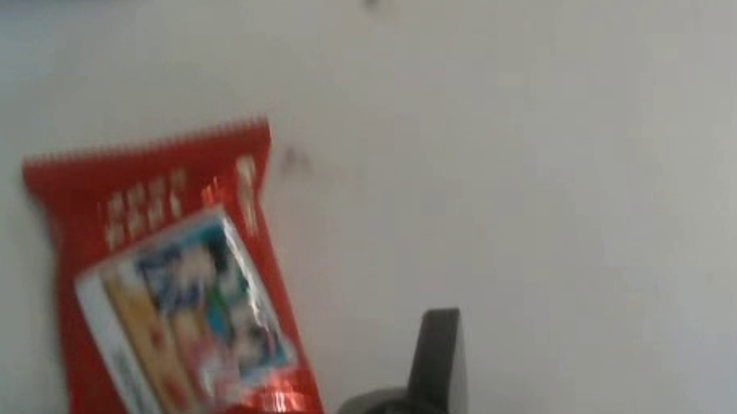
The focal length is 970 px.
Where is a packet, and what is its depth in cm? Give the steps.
Location: (167, 309)
Opposite edges: (59, 331), (286, 292)
Span in pixels = √((286 − 59)² + (331 − 292)²) = 230 px
Actual span ≈ 7.9 cm
Distance = focal length × actual span / span in pixels = 970 × 7.9 / 230 = 33.3 cm
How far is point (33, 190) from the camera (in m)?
0.353
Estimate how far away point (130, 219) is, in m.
0.346
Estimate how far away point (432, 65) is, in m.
0.381
